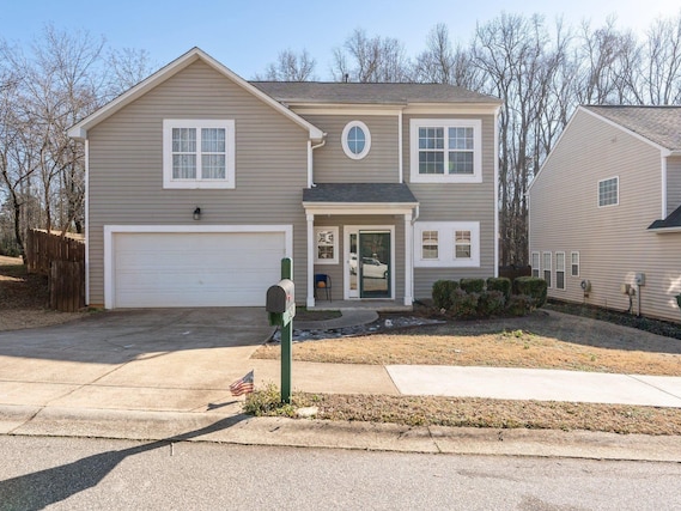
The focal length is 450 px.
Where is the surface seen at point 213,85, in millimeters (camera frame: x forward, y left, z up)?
(12781, 3630, 4860)

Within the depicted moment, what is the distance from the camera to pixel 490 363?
7.07 meters

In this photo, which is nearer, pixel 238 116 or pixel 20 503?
pixel 20 503

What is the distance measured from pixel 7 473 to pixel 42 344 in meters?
5.09

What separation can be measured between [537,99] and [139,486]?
3538cm

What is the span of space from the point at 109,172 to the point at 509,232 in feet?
86.0

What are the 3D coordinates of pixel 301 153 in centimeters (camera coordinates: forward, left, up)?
(1293, 114, 293)

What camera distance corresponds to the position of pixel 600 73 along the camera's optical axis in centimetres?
3195

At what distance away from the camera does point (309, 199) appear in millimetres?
12526

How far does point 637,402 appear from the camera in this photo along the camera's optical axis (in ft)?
17.5

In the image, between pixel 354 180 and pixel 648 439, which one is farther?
pixel 354 180

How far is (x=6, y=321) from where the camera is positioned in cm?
1027

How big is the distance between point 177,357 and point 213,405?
2.61 m

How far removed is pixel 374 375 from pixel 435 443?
2082mm

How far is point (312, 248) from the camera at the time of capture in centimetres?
1288

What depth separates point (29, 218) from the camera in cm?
3151

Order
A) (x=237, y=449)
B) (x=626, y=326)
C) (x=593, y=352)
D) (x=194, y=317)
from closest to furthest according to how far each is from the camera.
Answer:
(x=237, y=449) → (x=593, y=352) → (x=194, y=317) → (x=626, y=326)

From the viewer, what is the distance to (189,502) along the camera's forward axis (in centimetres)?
311

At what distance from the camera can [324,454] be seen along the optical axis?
391cm

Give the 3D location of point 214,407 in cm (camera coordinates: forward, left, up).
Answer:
(468, 132, -159)

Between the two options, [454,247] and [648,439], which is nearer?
[648,439]

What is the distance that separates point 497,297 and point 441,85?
927cm

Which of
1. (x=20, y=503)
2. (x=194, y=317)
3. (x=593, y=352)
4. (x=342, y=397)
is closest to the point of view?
(x=20, y=503)
